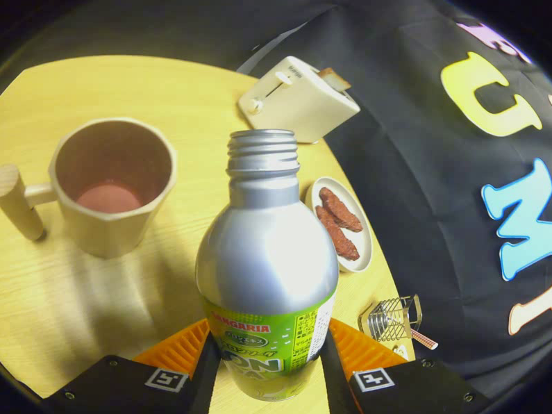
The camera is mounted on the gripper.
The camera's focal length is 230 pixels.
**distance from camera to point x=212, y=167? [centimetres] No need to be exact.**
33 cm

**Give the range difference of point x=170, y=75 relative to point x=236, y=378. [centimetres] No need to be exact.**
31 cm

**How far does point x=212, y=167 sit from point x=373, y=253? [centimetres] No need to be exact.**
41 cm

**Which one is closer to the lens, point x=373, y=253 or point x=226, y=285, in this image?**
point x=226, y=285

**Camera distance of point x=462, y=271? [centimetres] No need to be exact.**
47 cm

**Distance of point x=319, y=310 from the lens? [centimetres] No need to be exact.**
8 cm

